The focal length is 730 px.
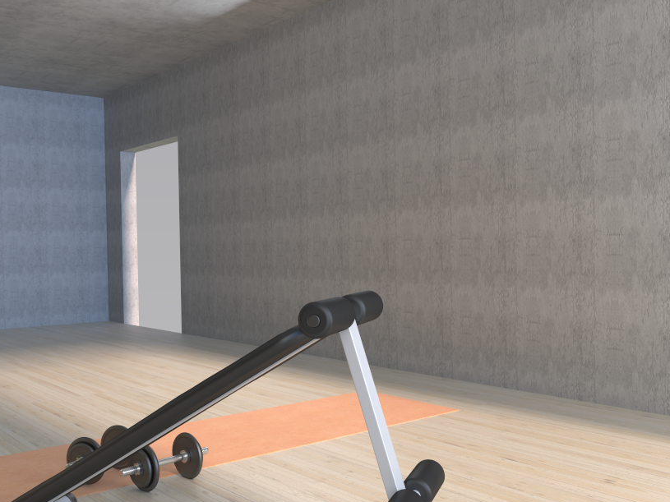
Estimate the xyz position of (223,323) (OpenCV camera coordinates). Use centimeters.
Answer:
(-107, 69, 691)

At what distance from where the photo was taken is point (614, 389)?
3.91 metres

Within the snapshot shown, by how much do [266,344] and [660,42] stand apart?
298 centimetres

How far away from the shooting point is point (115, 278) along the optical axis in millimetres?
8806

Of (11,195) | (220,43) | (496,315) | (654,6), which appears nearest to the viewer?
(654,6)

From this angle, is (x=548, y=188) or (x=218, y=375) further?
(x=548, y=188)

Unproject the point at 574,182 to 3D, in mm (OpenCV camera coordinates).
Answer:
(1317, -375, 4077)

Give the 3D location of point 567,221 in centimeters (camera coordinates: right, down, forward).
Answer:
(129, -16, 411)

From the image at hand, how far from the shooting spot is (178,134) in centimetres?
752

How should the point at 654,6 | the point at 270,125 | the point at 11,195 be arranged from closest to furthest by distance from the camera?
the point at 654,6 < the point at 270,125 < the point at 11,195

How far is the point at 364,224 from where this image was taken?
538 centimetres

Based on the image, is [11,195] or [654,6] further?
[11,195]

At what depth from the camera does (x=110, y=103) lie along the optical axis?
8814 millimetres

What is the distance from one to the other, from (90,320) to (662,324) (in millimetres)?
6925

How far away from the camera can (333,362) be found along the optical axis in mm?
5486

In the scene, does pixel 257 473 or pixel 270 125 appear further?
pixel 270 125

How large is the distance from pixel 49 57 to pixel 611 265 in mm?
5645

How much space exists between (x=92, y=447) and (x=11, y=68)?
19.7ft

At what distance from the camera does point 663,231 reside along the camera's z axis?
12.2 ft

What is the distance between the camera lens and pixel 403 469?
283 cm

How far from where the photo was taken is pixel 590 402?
4.00 m

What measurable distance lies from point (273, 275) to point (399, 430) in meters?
3.03

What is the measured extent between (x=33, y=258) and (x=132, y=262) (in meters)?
1.13
